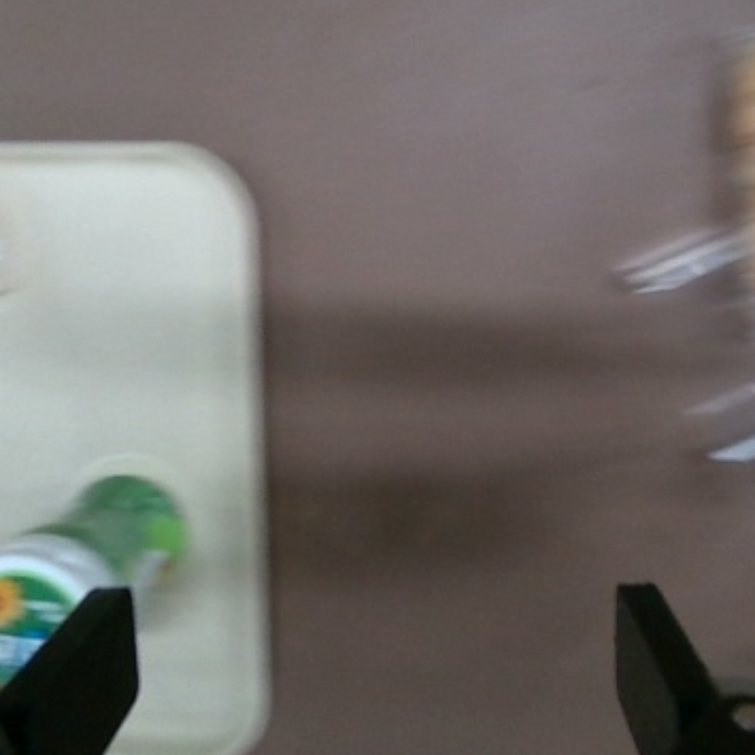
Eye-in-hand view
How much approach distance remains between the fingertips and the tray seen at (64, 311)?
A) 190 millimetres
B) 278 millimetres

A) 190 millimetres

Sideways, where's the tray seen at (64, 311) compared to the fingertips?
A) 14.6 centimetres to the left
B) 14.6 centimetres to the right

A) 14.6 centimetres to the left

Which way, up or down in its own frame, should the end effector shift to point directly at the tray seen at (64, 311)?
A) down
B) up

B) up

